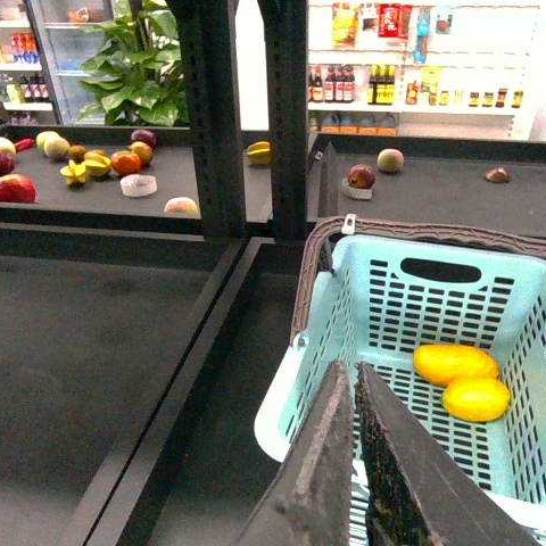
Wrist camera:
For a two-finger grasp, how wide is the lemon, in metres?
Somewhere near 0.056m.
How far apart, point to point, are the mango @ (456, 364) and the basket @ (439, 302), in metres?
Just about 0.090m.
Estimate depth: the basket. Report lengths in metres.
Depth: 0.648m.
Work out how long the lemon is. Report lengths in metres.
Approximately 0.084m.
